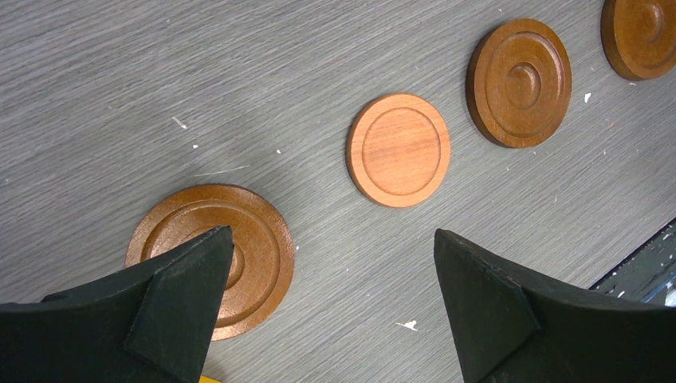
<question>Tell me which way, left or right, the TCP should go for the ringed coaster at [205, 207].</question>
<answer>left</answer>
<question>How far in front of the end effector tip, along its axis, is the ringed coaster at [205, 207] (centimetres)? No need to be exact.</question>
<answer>around 6 centimetres</answer>
